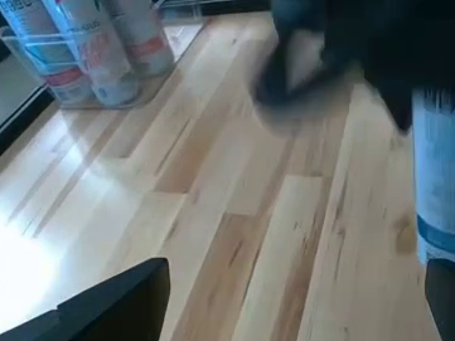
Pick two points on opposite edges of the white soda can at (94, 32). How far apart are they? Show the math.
Actual size ≈ 5.2 cm
Opposite edges: (69, 47), (110, 24)
Size in the image = √((110 - 69)² + (47 - 24)²) = 47 px
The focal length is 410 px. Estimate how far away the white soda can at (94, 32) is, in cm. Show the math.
Depth = focal length · actual size / size in the image = 410 · 5.2 / 47 = 45.4 cm
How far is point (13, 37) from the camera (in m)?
0.471
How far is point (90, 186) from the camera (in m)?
0.424
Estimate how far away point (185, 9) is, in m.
0.648
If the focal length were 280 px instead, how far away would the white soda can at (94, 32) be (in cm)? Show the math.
Depth = focal length · actual size / size in the image = 280 · 5.2 / 47 = 31.0 cm
